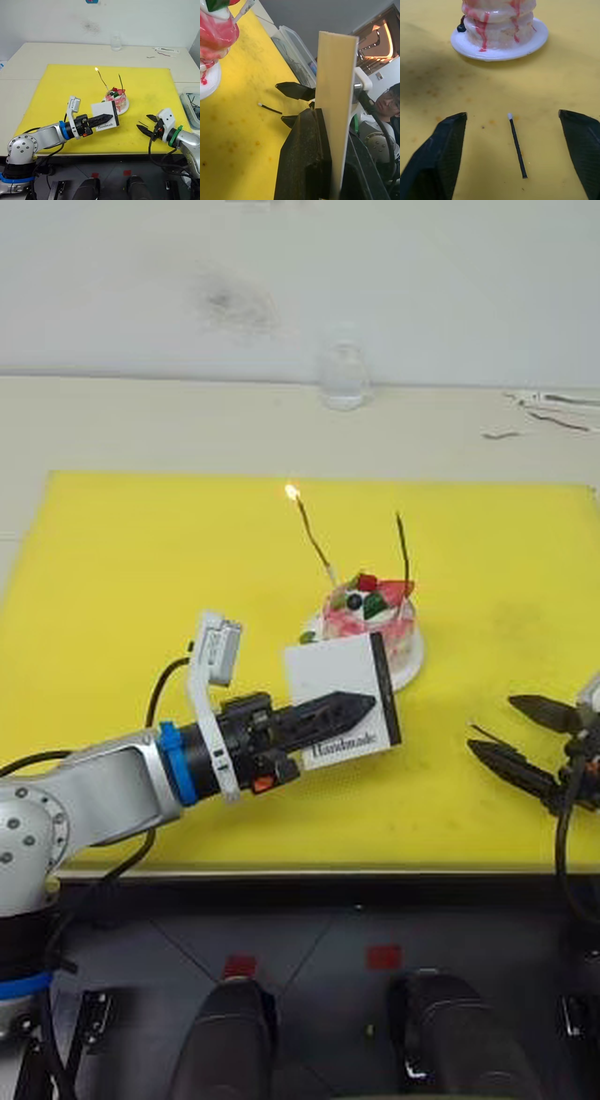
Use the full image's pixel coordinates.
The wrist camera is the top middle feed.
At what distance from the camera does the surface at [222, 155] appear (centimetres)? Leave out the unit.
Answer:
14.2
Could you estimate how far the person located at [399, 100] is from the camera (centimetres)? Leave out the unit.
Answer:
89.2
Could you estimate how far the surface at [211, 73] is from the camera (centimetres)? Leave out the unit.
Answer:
16.3
